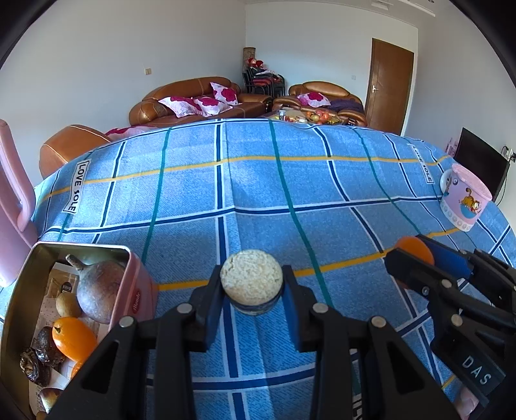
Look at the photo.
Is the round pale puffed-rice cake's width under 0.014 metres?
nope
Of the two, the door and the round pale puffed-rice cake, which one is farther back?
The farther one is the door.
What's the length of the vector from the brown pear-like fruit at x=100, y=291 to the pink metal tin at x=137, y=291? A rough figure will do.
Close to 0.03 metres.
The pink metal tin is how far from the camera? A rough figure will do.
The depth is 0.11 metres.
